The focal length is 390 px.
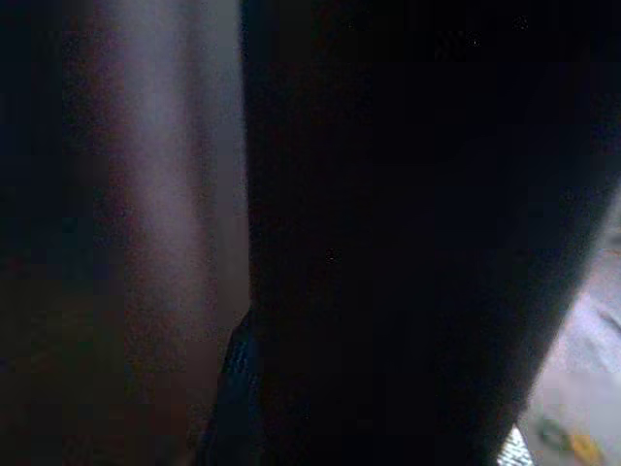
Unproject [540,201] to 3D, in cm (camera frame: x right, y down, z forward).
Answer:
(3.5, -0.4, 6.0)

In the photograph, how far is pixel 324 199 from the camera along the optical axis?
59 millimetres

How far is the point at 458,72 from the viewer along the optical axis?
5.5 centimetres

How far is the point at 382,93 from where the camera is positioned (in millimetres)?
56

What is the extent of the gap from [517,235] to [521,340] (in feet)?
0.06

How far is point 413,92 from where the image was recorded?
56 mm

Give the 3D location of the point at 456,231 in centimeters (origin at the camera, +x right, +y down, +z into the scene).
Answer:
(2.2, 0.0, 6.0)

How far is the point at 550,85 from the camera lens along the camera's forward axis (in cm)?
5.5

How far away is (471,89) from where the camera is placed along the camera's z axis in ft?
0.18

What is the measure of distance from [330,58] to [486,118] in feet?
0.08

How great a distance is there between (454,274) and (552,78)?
0.03m

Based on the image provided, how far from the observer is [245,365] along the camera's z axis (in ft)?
0.23

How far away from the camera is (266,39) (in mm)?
55

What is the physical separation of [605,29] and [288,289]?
0.190 feet

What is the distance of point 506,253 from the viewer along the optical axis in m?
0.06

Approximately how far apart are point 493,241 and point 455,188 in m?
0.01

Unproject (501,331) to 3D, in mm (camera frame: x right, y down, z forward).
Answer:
(32, 17, 66)
